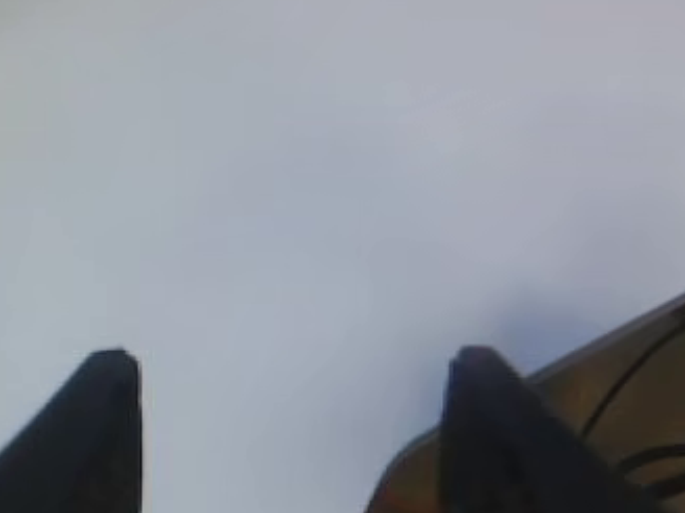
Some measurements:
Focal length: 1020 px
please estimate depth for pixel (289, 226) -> In camera coordinates, pixel (289, 226) has a depth of 18.1 inches.
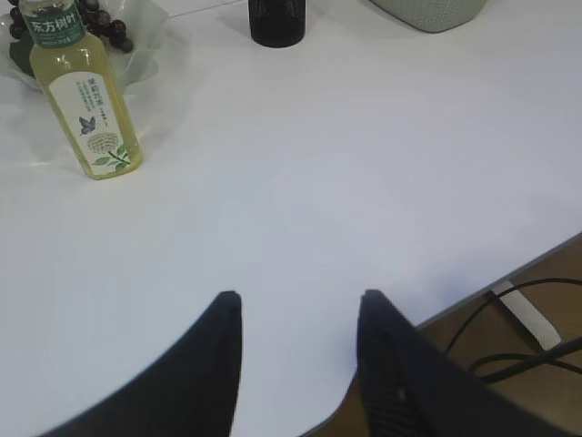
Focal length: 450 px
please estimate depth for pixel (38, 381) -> In camera coordinates, pixel (38, 381) has a depth of 13.5 inches.
